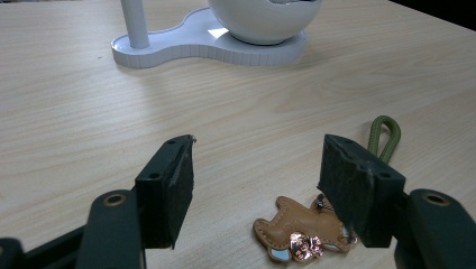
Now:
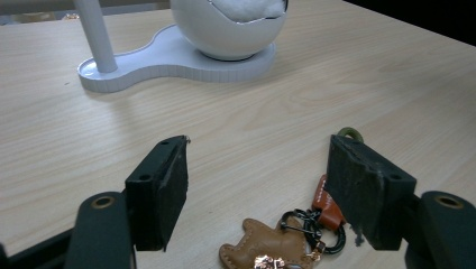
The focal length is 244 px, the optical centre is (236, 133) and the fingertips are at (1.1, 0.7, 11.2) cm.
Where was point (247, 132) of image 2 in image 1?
[279, 114]
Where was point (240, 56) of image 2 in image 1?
[272, 40]
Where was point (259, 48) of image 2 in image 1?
[292, 34]
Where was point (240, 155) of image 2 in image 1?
[272, 135]
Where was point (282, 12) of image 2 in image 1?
out of view
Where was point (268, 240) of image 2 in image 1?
[304, 218]
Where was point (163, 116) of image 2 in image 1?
[193, 93]
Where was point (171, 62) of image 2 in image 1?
[202, 42]
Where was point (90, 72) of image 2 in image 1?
[123, 47]
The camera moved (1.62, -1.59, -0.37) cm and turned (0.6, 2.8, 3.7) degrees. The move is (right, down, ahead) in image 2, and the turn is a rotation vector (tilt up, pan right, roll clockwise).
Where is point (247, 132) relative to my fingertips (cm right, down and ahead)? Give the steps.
Same point in image 1: (279, 114)
Lens distortion: small
Without the rotation = (279, 114) rotated by (-0.6, -2.8, -3.7) degrees = (266, 114)
Parallax in x = 266 − 247 = 19 px
Pixels from centre = 266 − 236 = 30 px
Depth = (focal length × move right − pixels from centre × move ahead) / parallax = (244 × 1.62 − 30 × (-0.37)) / 19 = (395.28 − (-11.1)) / 19 = 406.38 / 19 = 21.4 cm
Right of the camera = (x − centre x) × depth / focal length = (247 − 236) × 21.4 / 244 = 1.0 cm
Down from the camera = (y − centre y) × depth / focal length = (132 − 133) × 21.4 / 244 = -0.1 cm
From the fingertips = (right, down, depth) − fingertips = (1.0, -0.1, 21.4) − (1.1, 0.7, 11.2) = (-0.1, -0.8, 10.2) cm
Would closing now pinch that exact spot? no
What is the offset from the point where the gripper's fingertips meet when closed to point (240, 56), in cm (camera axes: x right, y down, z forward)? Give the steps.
Same point in image 1: (272, 40)
Lens distortion: small
Without the rotation = (272, 40) rotated by (-0.6, -2.8, -3.7) degrees = (254, 42)
Parallax in x = 254 − 240 = 14 px
Pixels from centre = 254 − 236 = 18 px
Depth = (focal length × move right − pixels from centre × move ahead) / parallax = (244 × 1.62 − 18 × (-0.37)) / 14 = (395.28 − (-6.66)) / 14 = 401.94 / 14 = 28.7 cm
Right of the camera = (x − centre x) × depth / focal length = (240 − 236) × 28.7 / 244 = 0.5 cm
Down from the camera = (y − centre y) × depth / focal length = (56 − 133) × 28.7 / 244 = -9.1 cm
From the fingertips = (right, down, depth) − fingertips = (0.5, -9.1, 28.7) − (1.1, 0.7, 11.2) = (-0.6, -9.8, 17.5) cm
Would closing now pinch that exact spot? no
